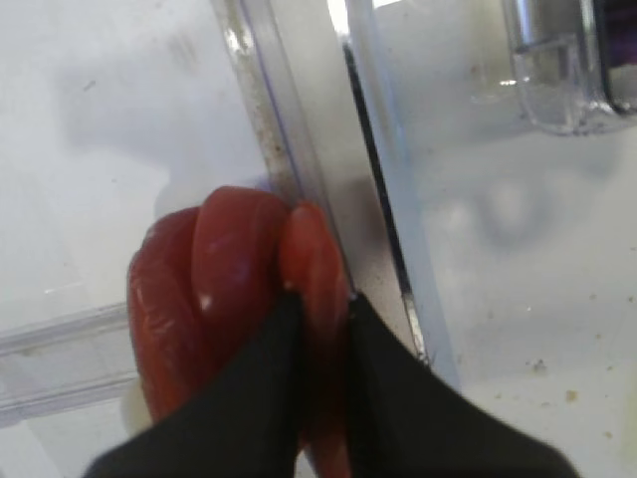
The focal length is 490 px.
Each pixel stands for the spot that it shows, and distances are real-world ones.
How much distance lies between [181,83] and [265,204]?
0.052 metres

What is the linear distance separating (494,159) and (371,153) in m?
0.038

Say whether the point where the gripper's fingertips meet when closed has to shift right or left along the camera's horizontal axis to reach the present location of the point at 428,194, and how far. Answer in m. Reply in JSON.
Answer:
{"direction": "right", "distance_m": 0.034}

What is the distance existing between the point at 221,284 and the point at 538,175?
0.333ft

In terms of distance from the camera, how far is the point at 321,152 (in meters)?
0.156

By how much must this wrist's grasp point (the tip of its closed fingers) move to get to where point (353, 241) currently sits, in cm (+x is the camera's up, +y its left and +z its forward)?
(1.9, -1.0, 4.3)

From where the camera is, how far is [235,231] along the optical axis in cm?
12.7

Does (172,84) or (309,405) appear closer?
(309,405)

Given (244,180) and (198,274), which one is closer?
(198,274)

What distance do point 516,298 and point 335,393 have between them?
0.277ft

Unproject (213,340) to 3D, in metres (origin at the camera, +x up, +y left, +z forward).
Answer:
(-0.030, 0.026, 0.119)

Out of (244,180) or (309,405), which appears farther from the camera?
(244,180)

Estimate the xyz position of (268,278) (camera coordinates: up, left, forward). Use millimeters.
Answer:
(-16, 13, 126)

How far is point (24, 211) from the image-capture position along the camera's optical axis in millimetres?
174

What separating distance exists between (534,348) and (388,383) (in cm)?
11.4

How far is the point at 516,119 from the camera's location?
147 millimetres

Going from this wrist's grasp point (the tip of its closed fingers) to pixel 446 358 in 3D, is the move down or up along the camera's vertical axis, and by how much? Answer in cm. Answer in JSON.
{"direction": "down", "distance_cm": 2.3}

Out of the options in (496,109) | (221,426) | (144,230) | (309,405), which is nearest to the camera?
(221,426)

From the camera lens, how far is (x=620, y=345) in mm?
166

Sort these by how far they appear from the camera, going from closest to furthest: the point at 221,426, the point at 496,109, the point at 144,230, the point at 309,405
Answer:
1. the point at 221,426
2. the point at 309,405
3. the point at 496,109
4. the point at 144,230

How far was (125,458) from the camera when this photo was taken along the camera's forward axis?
56 mm

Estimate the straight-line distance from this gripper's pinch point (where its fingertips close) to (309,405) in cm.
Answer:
2.0

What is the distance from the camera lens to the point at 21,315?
7.35 inches

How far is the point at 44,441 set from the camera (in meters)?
0.205

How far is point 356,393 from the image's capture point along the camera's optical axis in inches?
3.50

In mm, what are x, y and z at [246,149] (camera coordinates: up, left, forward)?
(22, 24, 160)

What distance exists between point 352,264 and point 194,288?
0.208 ft
